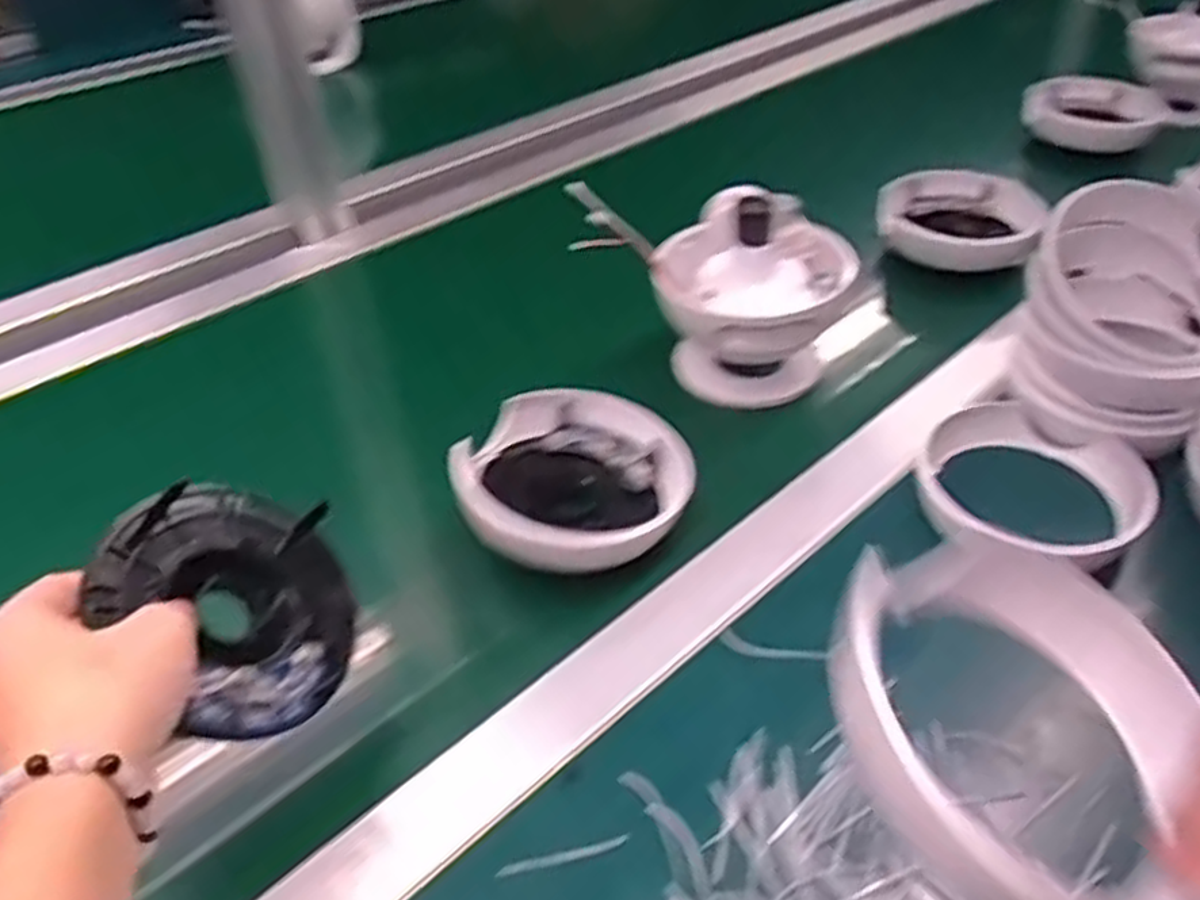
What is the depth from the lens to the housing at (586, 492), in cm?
49.3
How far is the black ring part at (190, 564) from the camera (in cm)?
38.1
